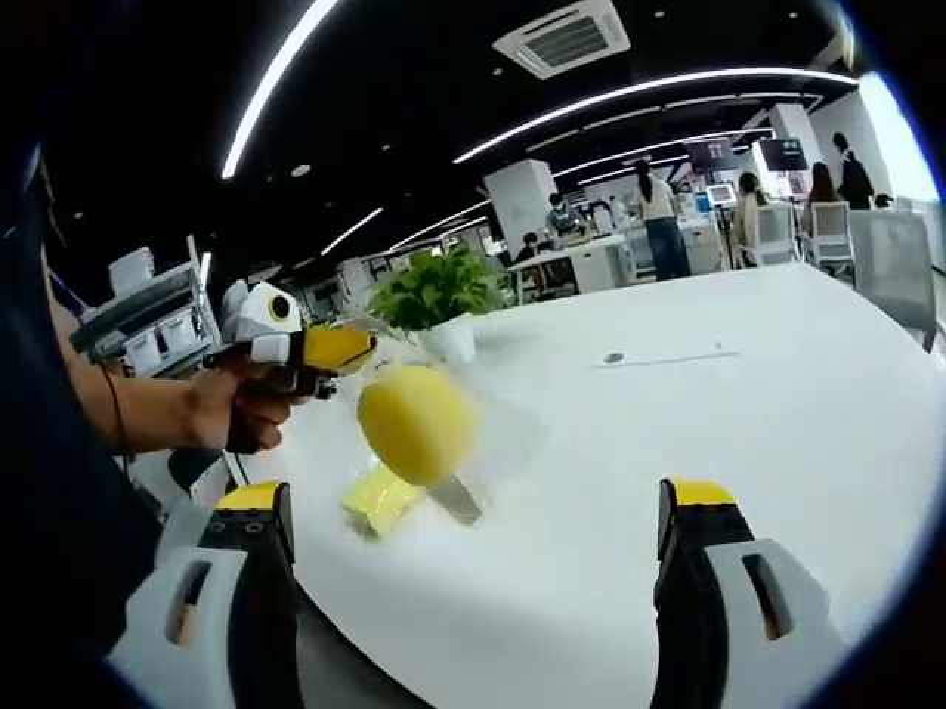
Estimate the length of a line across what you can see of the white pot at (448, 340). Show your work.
Real size ≈ 12.1 cm
Opposite edges: (430, 352), (472, 335)
Apparent size = sqrt((472 - 430)^2 + (352 - 335)^2) = 45 px
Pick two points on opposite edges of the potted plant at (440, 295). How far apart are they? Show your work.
Real size ≈ 26.1 cm
Opposite edges: (417, 333), (469, 251)
Apparent size = sqrt((469 - 417)^2 + (333 - 251)^2) = 97 px
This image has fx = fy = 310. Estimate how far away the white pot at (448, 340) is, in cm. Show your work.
Distance = focal length * real size / apparent size = 310 * 12.1 / 45 = 83.4 cm
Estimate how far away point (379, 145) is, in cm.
309.2
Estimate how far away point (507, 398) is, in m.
0.579
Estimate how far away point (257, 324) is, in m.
0.233
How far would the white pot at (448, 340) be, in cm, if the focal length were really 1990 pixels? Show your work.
Distance = focal length * real size / apparent size = 1990 * 12.1 / 45 = 535.1 cm
